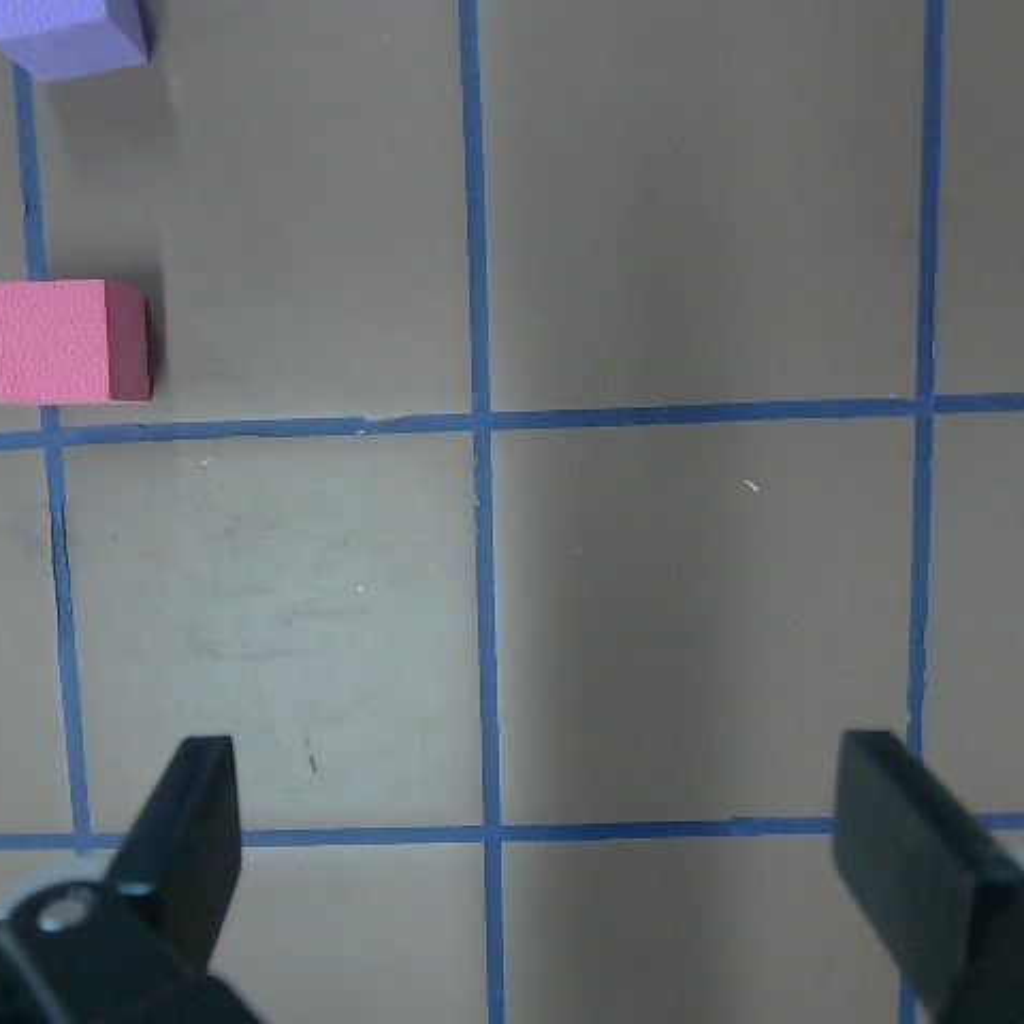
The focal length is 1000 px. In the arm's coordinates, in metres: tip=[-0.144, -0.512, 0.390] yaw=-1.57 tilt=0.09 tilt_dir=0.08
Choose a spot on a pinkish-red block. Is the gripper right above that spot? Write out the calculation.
Pinkish-red block: pixel (65, 340)
Spot straight below the gripper: (506, 497)
Offset right in the picture ≈ -0.215 m
Offset up in the picture ≈ 0.085 m
Picture right, in the arm's axes = (cos(yaw), sin(yaw)) = (cos(-1.57), sin(-1.57)) = (0.001, -1.000)
Picture up, in the arm's axes = (-sin(yaw), cos(yaw)) = (1.000, 0.001)
Move = offset right * picture right + offset up * picture up = -0.215 * (0.001, -1.000) + 0.085 * (1.000, 0.001) = (0.085, 0.215) m
New position = tip + move = (-0.144, -0.512) + (0.085, 0.215) = (-0.059, -0.297) m
Distance to move = sqrt(0.085^2 + 0.215^2) = 0.231 m
Lined up (within 0.02 m)? 0.231 >= 0.02, so no
